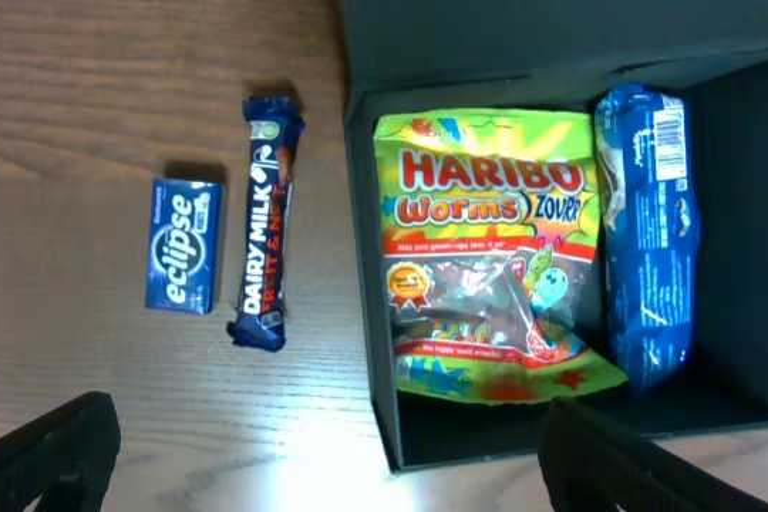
Teleop here, how wide is the small blue mint box at pixel <184, 199> so I can set the jaws, in cm? Round it.

4 centimetres

Camera-to-dark blue chocolate bar at pixel <272, 114> range, in cm? Round it.

26 centimetres

Figure out the length of the small blue mint box at pixel <184, 199>. Give it in cm. Round it.

7 centimetres

What is the distance between the camera and the long blue biscuit bar at pixel <652, 219>, in cm? Round it.

25 centimetres

